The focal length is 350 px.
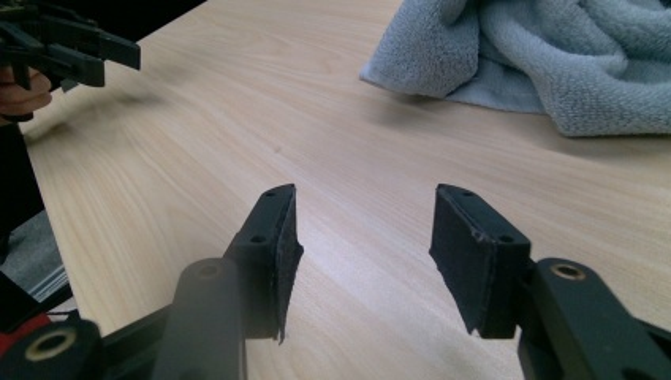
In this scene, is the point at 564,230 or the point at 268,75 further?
the point at 268,75

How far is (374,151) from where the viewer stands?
0.22 metres

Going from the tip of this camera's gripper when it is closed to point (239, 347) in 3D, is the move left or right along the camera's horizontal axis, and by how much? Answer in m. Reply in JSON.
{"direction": "left", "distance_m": 0.023}

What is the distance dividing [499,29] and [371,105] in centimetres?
9.2

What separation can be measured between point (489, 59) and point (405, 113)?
0.07 metres

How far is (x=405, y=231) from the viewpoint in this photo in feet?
0.57

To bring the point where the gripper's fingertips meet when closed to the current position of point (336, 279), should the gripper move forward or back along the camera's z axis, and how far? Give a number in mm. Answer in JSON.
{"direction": "forward", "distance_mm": 56}

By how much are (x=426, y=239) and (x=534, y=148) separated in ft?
0.26

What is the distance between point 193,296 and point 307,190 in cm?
15.2

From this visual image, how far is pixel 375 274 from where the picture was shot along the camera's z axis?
16.4 centimetres

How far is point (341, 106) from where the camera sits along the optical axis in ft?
0.85

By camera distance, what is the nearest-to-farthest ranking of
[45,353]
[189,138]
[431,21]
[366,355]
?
1. [45,353]
2. [366,355]
3. [431,21]
4. [189,138]

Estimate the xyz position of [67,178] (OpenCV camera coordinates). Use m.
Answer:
(-0.241, -0.010, 0.307)

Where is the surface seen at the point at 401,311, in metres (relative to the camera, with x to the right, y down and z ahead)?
(0.029, 0.053, 0.150)

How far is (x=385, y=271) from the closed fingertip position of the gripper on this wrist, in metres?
0.06

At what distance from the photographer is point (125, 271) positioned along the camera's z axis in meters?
0.21

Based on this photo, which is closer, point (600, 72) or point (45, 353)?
point (45, 353)

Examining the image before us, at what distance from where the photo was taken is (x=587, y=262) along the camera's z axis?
0.464ft

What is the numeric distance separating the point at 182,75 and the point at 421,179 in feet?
1.03

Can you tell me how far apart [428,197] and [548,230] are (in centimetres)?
5.7

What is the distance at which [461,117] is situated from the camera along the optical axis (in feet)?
0.71

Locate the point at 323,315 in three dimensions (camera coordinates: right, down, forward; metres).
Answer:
(-0.005, 0.058, 0.158)

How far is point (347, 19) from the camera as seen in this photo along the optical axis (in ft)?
1.16

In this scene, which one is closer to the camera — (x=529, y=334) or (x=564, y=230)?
(x=529, y=334)

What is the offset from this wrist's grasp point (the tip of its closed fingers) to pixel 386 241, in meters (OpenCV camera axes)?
(0.017, 0.020, 0.062)

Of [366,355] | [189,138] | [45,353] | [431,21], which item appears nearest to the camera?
[45,353]

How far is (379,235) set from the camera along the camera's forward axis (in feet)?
0.58
